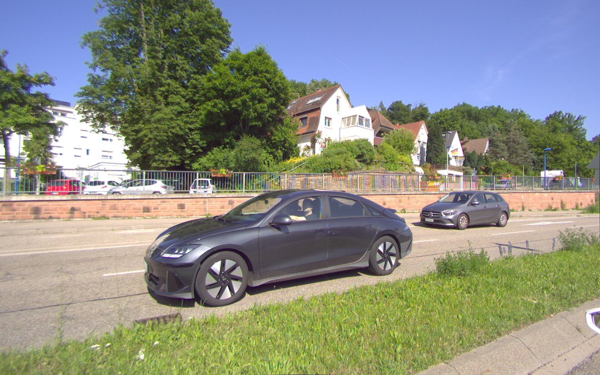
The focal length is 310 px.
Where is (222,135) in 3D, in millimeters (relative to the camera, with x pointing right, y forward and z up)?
(-7527, 28846, 4865)

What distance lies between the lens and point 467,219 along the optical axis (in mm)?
12713

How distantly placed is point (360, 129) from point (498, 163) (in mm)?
43025

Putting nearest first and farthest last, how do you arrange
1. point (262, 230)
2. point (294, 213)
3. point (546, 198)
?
point (262, 230)
point (294, 213)
point (546, 198)

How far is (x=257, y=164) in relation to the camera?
26.6 m

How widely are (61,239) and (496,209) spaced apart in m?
16.0

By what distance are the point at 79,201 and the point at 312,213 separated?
11.8m

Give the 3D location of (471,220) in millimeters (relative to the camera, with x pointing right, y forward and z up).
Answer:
(7065, 12858, -1239)

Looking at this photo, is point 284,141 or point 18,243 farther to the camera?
point 284,141

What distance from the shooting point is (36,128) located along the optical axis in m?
13.4

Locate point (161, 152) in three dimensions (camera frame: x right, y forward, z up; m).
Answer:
(-11.99, 26.22, 3.02)

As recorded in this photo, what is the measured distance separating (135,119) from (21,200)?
758 inches

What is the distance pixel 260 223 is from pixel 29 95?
15.4 meters

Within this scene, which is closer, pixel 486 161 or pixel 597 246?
pixel 597 246

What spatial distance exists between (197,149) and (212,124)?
3184 millimetres

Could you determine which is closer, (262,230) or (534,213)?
(262,230)

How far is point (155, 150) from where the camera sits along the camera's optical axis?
26.2 m

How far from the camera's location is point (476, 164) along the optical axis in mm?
60702

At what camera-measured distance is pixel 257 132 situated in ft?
105

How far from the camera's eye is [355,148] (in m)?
26.6

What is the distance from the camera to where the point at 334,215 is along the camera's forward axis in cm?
516

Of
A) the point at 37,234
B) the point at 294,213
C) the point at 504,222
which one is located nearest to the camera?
the point at 294,213

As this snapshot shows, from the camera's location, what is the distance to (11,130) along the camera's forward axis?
522 inches
